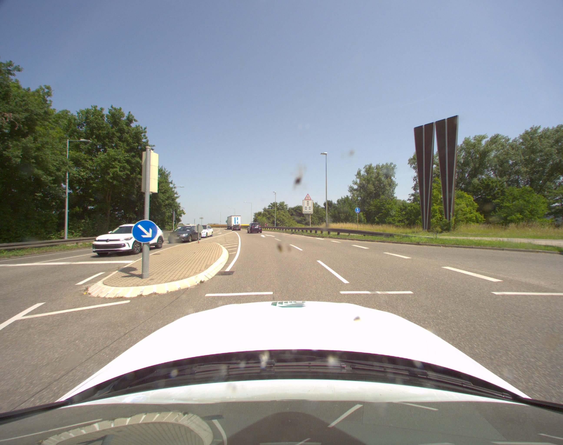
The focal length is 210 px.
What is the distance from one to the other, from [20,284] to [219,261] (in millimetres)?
5038

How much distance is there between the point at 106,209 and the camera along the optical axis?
85.3 feet

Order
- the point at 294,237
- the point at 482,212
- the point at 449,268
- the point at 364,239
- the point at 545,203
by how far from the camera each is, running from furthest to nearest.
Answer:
the point at 482,212 > the point at 545,203 > the point at 294,237 > the point at 364,239 > the point at 449,268

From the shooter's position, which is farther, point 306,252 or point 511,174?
point 511,174

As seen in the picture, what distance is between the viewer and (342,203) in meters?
68.7

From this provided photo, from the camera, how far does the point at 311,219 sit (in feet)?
221

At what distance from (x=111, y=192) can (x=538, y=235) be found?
38.4 m

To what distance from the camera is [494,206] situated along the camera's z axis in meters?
50.3

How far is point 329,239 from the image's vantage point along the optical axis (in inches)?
614

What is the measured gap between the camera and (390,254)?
876 cm

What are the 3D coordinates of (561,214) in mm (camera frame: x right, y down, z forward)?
(54449, -1282, 41503)

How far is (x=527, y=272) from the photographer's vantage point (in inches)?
215

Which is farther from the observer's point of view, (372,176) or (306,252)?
(372,176)

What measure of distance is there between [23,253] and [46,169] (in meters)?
5.13

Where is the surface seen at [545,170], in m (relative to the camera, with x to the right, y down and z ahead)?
(65.38, -12.61, 53.04)

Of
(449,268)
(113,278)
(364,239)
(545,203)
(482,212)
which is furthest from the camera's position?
(482,212)

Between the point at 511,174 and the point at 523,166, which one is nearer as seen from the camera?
the point at 523,166

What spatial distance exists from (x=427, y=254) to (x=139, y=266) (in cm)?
1067

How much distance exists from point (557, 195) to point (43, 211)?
79914mm

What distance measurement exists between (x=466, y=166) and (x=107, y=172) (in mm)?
87878

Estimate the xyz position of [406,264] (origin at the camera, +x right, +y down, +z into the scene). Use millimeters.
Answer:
(3898, 1384, 6779)

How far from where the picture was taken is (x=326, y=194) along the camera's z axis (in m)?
21.7

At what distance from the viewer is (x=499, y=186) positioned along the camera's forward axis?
1954 inches
